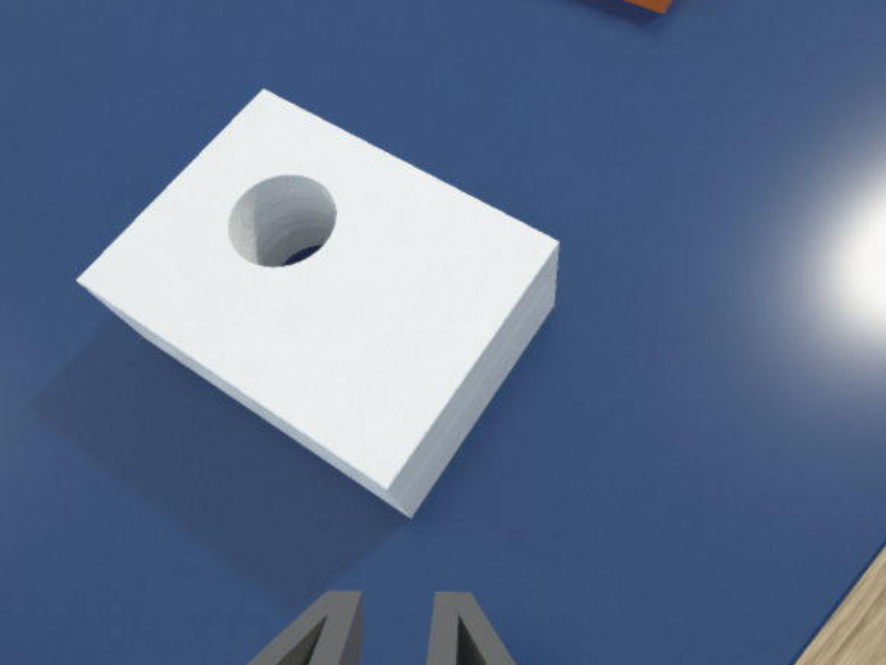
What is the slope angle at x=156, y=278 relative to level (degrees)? Around 0 deg
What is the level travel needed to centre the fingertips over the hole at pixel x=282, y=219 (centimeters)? Around 16.0 cm
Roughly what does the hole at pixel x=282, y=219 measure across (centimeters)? Around 4.1 cm
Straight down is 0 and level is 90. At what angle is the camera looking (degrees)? Around 25 deg
